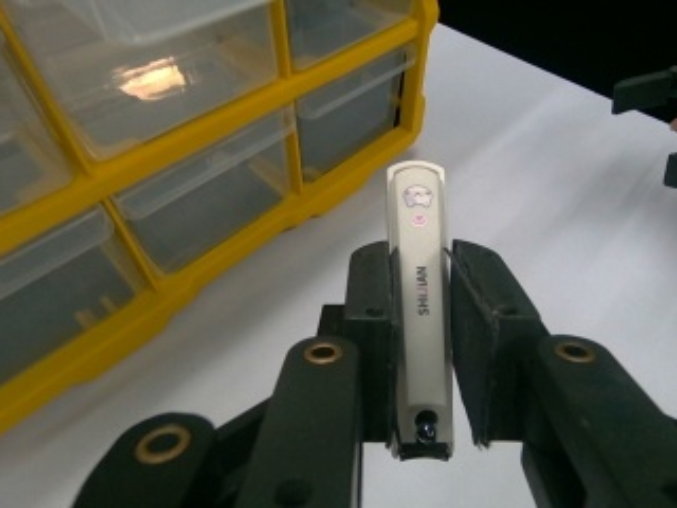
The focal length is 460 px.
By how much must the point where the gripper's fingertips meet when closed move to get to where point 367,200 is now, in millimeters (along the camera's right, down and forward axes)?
(6, -52, 269)

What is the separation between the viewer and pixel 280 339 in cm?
30.3

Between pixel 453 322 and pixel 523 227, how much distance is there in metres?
0.302

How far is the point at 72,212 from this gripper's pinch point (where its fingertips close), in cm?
18.0

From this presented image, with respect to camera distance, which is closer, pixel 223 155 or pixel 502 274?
pixel 502 274

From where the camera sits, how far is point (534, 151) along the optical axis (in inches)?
16.61

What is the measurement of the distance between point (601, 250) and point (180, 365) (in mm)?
317

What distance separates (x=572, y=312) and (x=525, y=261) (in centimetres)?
5.0

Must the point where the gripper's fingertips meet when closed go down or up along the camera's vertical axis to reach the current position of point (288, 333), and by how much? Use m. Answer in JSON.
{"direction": "down", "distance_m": 0.045}

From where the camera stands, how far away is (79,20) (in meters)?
0.187

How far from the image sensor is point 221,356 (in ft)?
0.969

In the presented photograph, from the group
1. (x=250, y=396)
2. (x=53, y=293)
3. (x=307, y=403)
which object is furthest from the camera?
(x=250, y=396)

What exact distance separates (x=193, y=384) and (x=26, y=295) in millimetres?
100

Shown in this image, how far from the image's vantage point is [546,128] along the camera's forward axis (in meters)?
0.443

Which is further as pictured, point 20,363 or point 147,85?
point 20,363

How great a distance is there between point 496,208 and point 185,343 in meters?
0.259

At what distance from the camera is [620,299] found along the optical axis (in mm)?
317

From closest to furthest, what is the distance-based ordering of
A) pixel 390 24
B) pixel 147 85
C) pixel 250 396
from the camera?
pixel 147 85
pixel 250 396
pixel 390 24

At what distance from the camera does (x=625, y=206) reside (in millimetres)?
376

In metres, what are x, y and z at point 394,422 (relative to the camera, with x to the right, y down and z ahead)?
(0.011, 0.031, 0.085)

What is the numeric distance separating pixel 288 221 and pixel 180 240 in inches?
3.17

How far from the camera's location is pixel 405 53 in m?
0.339

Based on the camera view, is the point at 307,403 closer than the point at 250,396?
Yes

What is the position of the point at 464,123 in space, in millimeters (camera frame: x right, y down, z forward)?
(126, -129, 448)

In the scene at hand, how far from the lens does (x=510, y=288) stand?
7.9cm

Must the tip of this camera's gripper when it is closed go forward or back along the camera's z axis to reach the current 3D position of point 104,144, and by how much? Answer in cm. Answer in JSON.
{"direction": "forward", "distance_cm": 10.9}

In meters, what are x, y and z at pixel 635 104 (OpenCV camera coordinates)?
(0.224, -0.113, 0.329)
